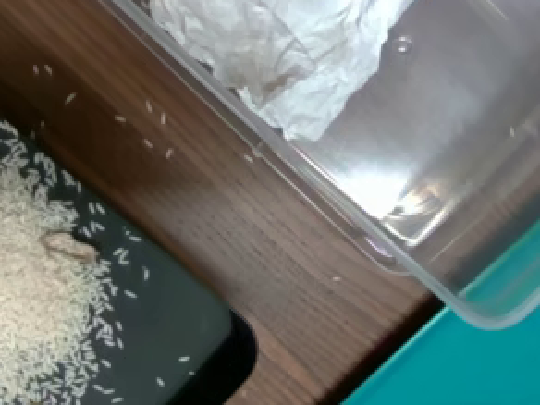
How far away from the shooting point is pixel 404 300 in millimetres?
364

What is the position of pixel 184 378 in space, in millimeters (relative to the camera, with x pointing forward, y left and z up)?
(349, 51, -104)

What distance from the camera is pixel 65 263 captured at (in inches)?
12.90

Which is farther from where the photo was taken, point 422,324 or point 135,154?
point 422,324

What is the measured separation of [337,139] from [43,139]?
16.1cm

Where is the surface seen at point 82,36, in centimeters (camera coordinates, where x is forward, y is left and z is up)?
(31.4, 10.0, 8.8)

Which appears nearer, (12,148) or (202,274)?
(12,148)

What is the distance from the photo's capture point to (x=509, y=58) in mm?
344

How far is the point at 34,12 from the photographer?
30.9 centimetres

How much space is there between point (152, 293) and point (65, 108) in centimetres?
11.3

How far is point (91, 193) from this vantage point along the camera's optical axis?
32.5cm

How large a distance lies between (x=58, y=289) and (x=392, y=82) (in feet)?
0.718

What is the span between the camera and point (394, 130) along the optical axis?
0.343 metres

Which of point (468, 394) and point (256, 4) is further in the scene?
point (468, 394)

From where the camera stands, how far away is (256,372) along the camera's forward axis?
358 millimetres

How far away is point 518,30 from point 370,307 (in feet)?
0.579

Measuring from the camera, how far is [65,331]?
0.334 m

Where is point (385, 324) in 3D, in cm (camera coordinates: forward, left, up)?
(36.4, -6.9, -7.4)

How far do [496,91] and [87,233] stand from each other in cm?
24.2

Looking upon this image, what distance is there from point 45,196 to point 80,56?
78 millimetres

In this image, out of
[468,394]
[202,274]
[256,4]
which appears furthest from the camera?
[468,394]

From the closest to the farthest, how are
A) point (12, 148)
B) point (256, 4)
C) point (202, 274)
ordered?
point (256, 4), point (12, 148), point (202, 274)

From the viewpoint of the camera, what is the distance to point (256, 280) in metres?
0.348
